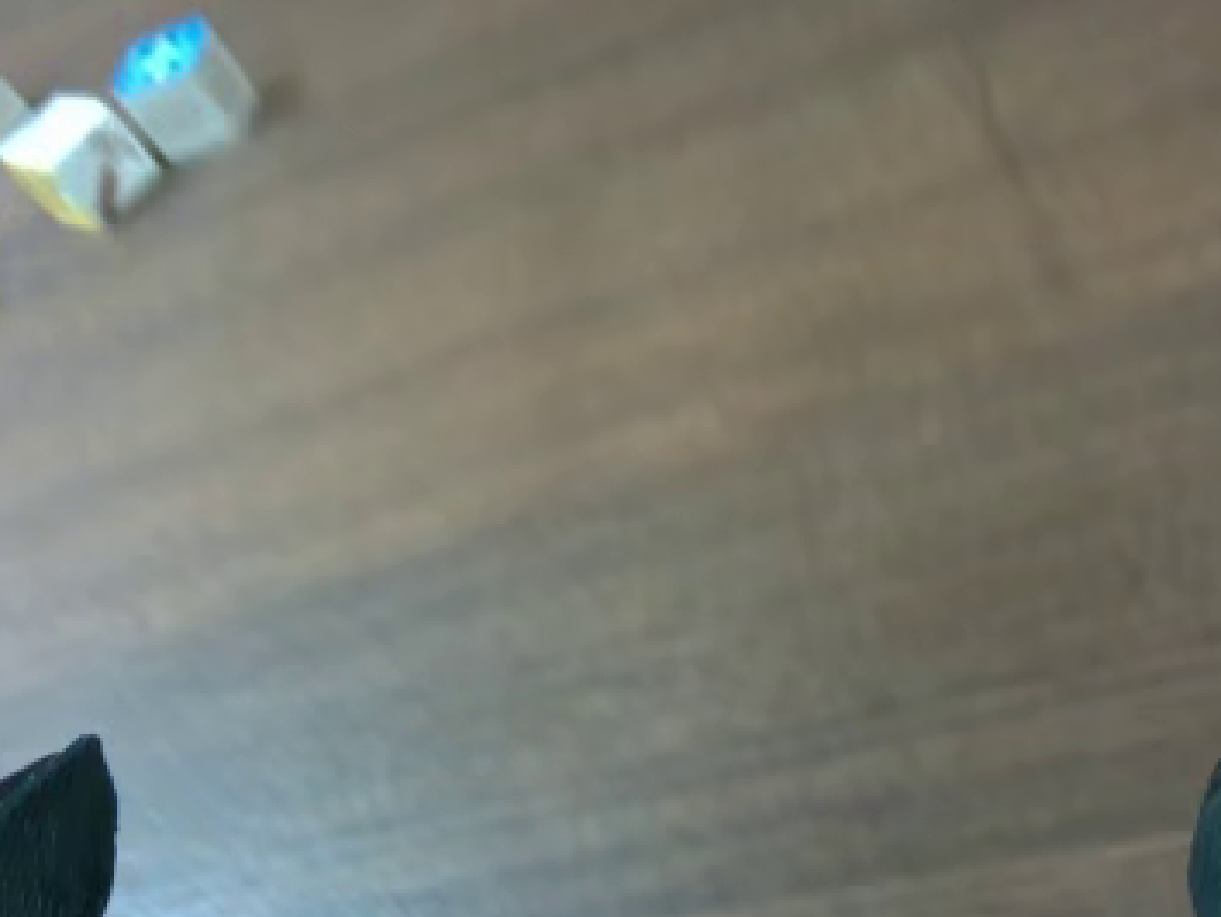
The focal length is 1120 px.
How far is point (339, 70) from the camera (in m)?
0.384
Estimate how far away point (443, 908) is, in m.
0.186
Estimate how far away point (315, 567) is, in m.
0.244
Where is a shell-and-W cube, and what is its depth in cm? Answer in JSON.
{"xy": [187, 94], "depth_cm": 36.7}
